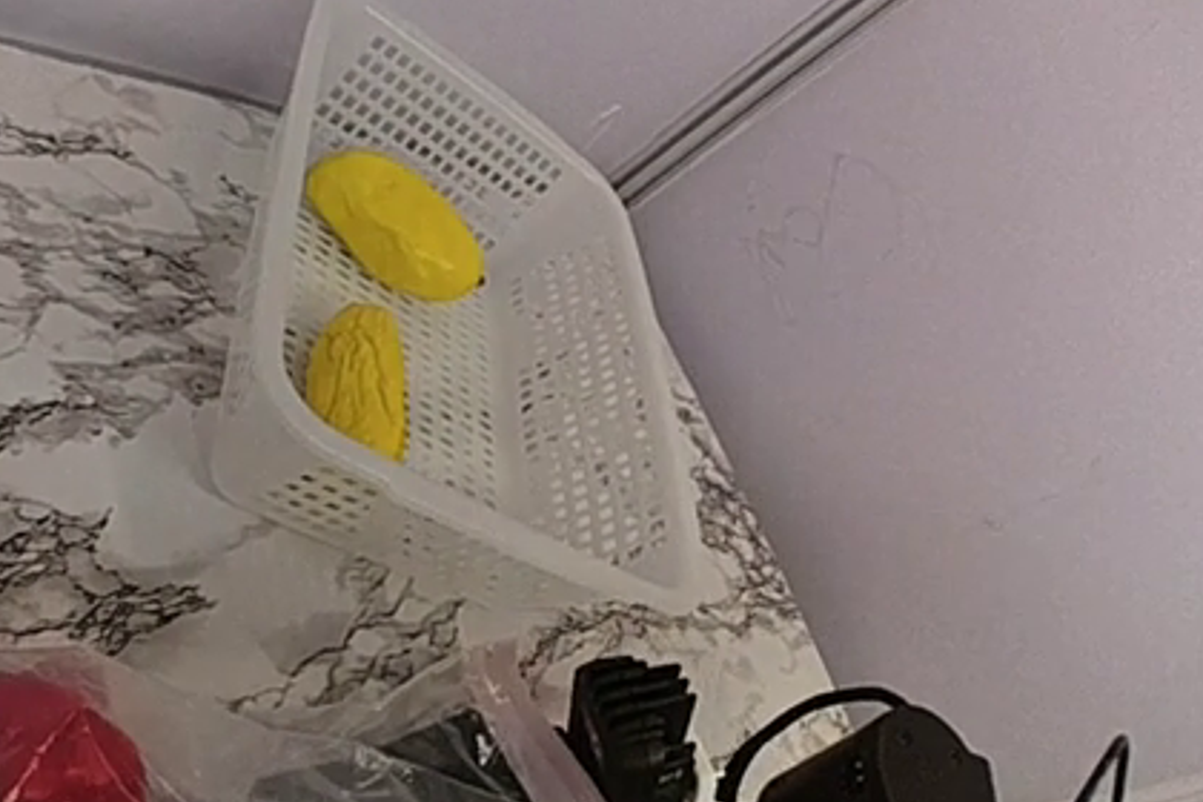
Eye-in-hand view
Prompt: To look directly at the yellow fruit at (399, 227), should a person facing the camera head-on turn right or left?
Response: right

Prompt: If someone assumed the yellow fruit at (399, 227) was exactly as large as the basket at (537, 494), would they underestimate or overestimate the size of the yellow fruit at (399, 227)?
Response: overestimate

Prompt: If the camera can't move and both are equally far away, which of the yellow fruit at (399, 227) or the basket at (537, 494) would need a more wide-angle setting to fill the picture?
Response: the basket

